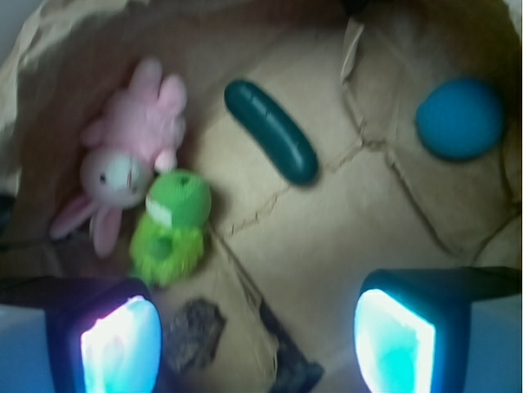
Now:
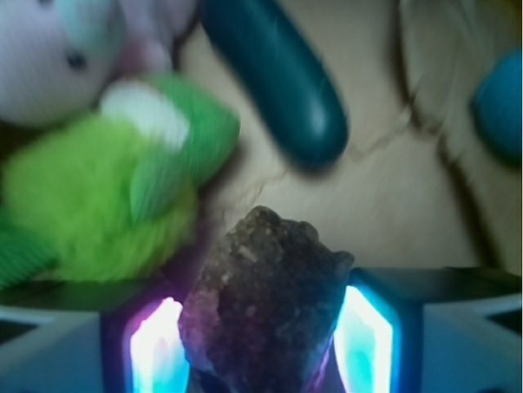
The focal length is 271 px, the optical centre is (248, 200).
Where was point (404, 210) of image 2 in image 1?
[367, 199]
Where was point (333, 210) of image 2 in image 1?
[320, 205]
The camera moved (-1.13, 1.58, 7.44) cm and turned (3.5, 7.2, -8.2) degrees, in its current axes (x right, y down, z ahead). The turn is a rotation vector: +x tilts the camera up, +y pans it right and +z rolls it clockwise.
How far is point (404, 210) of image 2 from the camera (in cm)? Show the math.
Match in image 1: (367, 199)
Lens distortion: small
Without the rotation = (367, 199) rotated by (-3.5, -7.2, 8.2) degrees = (327, 229)
Shift in x = 327 - 404 = -77 px
Pixels from centre = 327 - 248 = 79 px
Depth = (focal length * move right - pixels from centre * move ahead) / shift = (271 * (-1.13) - 79 * 7.44) / (-77) = (-306.23 - 587.76) / (-77) = -893.99 / (-77) = 11.6 cm
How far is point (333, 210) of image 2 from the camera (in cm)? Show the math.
Match in image 1: (320, 205)
Lens distortion: small
Without the rotation = (320, 205) rotated by (-3.5, -7.2, 8.2) degrees = (282, 229)
Shift in x = 282 - 333 = -51 px
Pixels from centre = 282 - 248 = 34 px
Depth = (focal length * move right - pixels from centre * move ahead) / shift = (271 * (-1.13) - 34 * 7.44) / (-51) = (-306.23 - 252.96) / (-51) = -559.19 / (-51) = 11.0 cm
